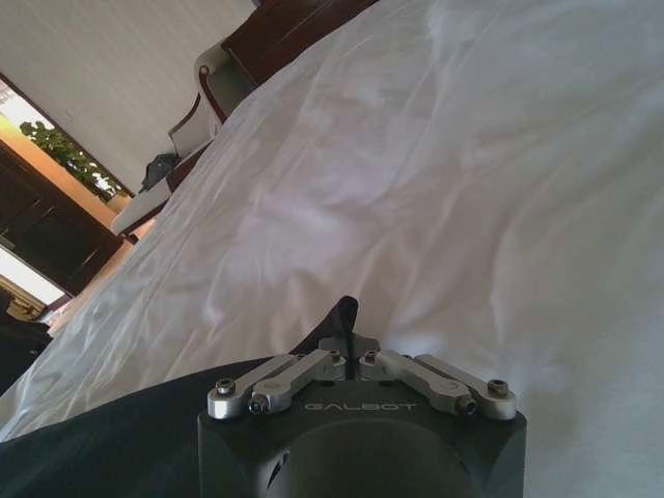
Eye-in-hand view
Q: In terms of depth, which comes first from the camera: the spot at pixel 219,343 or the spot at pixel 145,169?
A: The spot at pixel 219,343 is nearer.
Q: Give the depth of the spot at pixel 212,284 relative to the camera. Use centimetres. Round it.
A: Close to 44 cm.
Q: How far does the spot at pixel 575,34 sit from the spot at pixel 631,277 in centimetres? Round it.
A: It comes to 25 cm.
